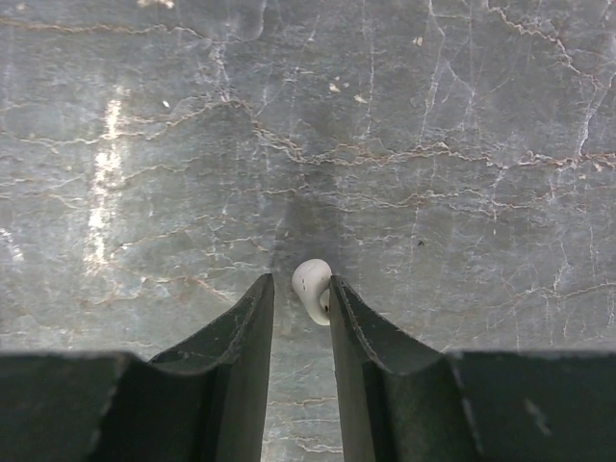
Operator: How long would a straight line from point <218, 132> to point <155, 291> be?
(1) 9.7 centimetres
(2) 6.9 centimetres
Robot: (2) 6.9 centimetres
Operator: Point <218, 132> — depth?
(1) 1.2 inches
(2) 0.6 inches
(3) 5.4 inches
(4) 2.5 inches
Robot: (3) 5.4 inches
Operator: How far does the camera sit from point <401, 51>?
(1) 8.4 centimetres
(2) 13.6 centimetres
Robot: (2) 13.6 centimetres
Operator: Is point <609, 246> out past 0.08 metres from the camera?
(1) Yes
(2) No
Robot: (1) Yes
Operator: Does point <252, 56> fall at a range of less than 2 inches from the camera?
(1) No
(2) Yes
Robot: (1) No
